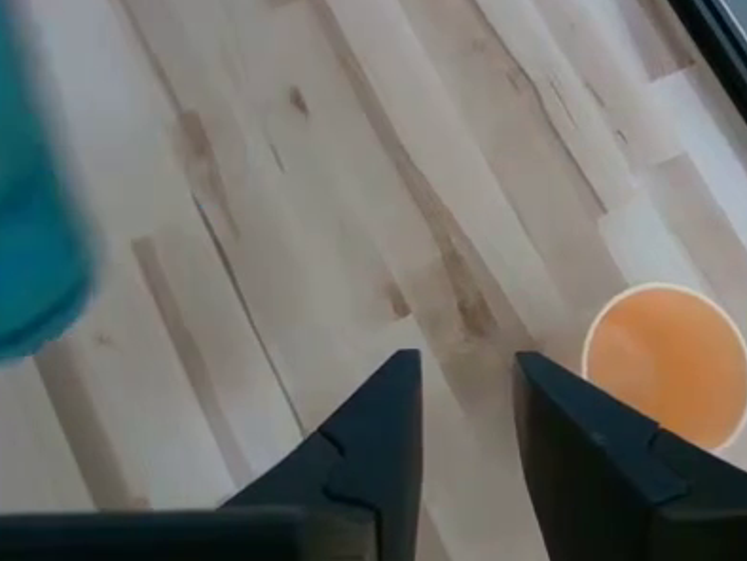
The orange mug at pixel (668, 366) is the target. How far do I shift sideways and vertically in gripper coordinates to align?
12.8 centimeters right, then 11.8 centimeters down
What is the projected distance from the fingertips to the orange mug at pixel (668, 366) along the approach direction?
21.4 centimeters
